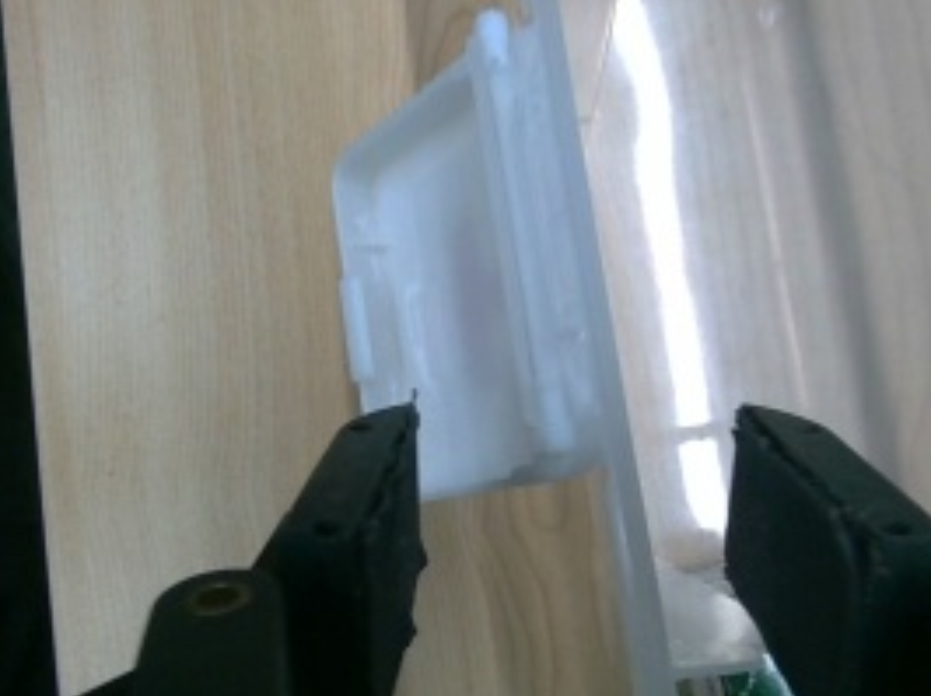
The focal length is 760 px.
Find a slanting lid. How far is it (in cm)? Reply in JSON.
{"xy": [467, 309], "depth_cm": 12.0}
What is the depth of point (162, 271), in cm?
20.0
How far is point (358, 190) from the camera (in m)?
0.146
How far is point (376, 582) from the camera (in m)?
0.077
